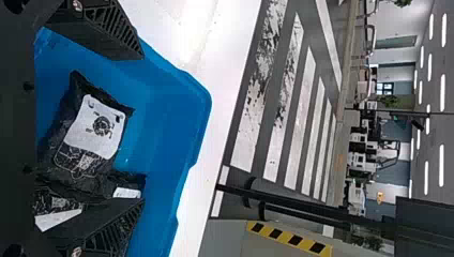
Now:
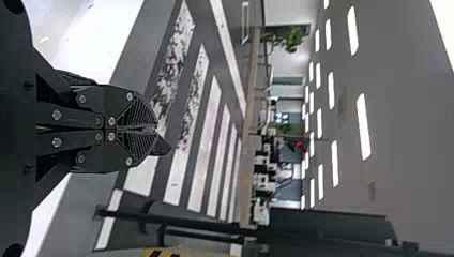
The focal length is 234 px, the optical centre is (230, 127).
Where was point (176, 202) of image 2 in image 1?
[274, 179]
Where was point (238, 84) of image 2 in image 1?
[333, 52]
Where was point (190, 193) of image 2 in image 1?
[286, 171]
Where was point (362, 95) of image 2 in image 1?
out of view
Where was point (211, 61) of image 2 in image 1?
[306, 31]
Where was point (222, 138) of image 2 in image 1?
[316, 115]
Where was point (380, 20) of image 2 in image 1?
out of view
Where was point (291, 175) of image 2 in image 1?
[396, 155]
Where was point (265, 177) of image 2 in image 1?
[362, 156]
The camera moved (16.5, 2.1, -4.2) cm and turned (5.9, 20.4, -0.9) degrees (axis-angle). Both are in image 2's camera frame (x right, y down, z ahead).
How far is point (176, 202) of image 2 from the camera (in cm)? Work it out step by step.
Same point in image 1: (274, 179)
Lens distortion: small
With the camera's turn undone = (274, 179) rotated by (-5.9, -20.4, 0.9) degrees = (189, 205)
Disparity in x = 189 - 176 = 13 px
Pixels from centre = 189 - 230 = -41 px
Depth = (focal length · move right - pixels from centre · move ahead) / disparity = (234 · 16.5 - (-41) · (-4.2)) / 13 = (3861 - 172.2) / 13 = 3688.8 / 13 = 283.8 cm
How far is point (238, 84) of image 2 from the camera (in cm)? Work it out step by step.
Same point in image 1: (333, 52)
Lens distortion: small
With the camera's turn undone = (333, 52) rotated by (-5.9, -20.4, 0.9) degrees = (243, 84)
Disparity in x = 243 - 238 = 5 px, too small to triangulate
Depth ≈ 618.2 cm
